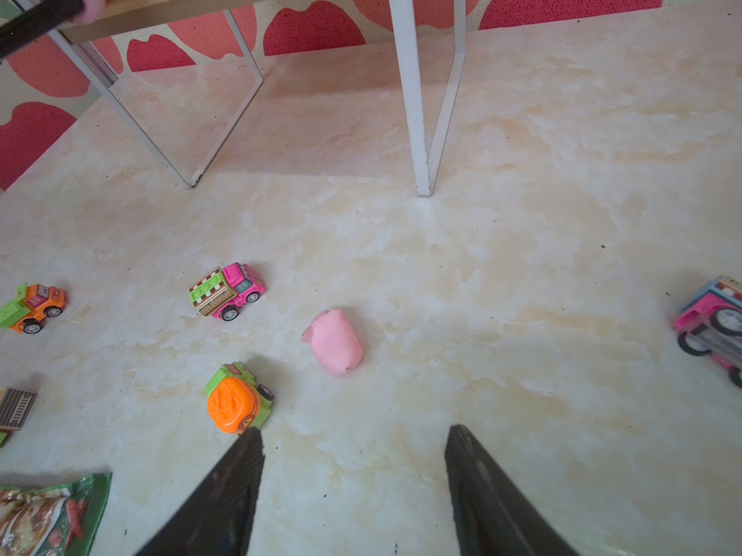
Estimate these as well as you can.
Suppose two copies of the pink truck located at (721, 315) slid sideways at the same speed in opposite directions. Which way, right or left, is the one that exits the photo last going?
Left.
If a divider were set up midway between the pink pig and the pink truck, which compartment would the pink pig end up in, from the camera's view: right or left?
Left.
